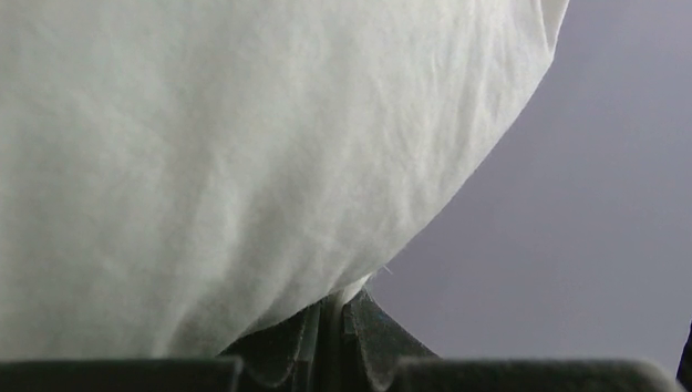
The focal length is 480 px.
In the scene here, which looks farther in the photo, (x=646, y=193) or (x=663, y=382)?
(x=646, y=193)

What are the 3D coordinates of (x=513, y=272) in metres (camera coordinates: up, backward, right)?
(-0.126, -0.779, 0.272)

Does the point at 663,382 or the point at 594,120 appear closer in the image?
the point at 663,382

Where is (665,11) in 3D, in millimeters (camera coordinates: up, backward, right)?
(250, -655, 434)

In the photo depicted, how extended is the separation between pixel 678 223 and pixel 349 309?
2.603 feet

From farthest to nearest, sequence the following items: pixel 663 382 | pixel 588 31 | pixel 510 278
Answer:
pixel 510 278
pixel 588 31
pixel 663 382

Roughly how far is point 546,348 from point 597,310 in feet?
0.343

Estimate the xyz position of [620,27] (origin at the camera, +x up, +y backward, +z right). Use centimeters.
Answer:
(23.4, -66.9, 38.1)

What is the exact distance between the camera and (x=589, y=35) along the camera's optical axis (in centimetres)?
67.8

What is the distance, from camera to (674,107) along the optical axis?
68.2 cm

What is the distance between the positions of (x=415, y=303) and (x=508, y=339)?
0.169 meters

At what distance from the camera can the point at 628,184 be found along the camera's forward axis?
71.6 cm

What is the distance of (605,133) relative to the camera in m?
0.704

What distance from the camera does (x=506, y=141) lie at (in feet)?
2.389

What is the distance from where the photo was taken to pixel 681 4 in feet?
2.132

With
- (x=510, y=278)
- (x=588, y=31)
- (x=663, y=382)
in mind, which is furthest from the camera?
(x=510, y=278)

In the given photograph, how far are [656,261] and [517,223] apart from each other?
8.56 inches

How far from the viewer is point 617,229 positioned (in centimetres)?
73.4

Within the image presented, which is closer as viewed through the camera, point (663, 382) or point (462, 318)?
point (663, 382)

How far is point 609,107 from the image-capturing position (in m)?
0.695

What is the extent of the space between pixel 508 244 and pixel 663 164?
0.813 ft

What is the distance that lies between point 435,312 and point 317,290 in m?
0.754

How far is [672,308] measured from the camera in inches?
29.52
